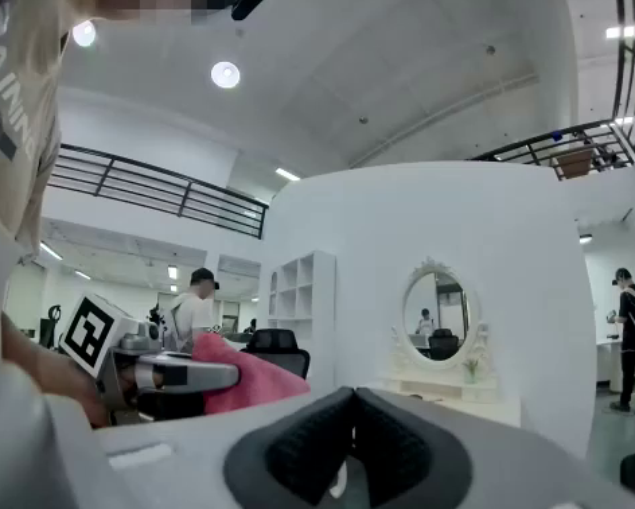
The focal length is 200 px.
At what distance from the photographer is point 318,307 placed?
1.822m

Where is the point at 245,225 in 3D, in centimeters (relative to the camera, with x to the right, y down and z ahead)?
(-137.5, -56.4, 391.3)

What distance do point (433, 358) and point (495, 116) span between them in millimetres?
6026

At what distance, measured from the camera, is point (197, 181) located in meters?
3.555

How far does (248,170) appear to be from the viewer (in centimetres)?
518.6

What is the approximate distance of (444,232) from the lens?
1238mm

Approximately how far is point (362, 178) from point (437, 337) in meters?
1.734

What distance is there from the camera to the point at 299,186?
10.875 ft

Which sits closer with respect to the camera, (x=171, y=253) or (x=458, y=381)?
(x=458, y=381)

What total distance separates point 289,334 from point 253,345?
278mm

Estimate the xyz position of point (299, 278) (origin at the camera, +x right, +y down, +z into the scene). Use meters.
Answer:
(-0.189, 0.239, 2.091)

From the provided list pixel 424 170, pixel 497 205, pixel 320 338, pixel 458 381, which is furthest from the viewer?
pixel 320 338

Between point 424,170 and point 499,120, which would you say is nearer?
point 424,170

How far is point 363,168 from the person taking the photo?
7.056ft

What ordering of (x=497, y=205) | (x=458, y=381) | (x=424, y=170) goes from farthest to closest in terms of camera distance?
(x=424, y=170) > (x=497, y=205) > (x=458, y=381)

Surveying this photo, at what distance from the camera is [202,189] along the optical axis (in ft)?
12.009

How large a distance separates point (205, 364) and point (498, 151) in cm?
420.3

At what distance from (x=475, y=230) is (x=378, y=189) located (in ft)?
3.361

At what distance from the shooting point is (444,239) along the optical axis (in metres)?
1.227

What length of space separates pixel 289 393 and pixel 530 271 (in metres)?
1.312

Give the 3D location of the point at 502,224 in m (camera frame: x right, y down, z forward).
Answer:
(1.108, -0.231, 0.935)

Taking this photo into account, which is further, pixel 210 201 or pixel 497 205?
pixel 210 201

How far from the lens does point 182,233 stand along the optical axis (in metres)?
3.160
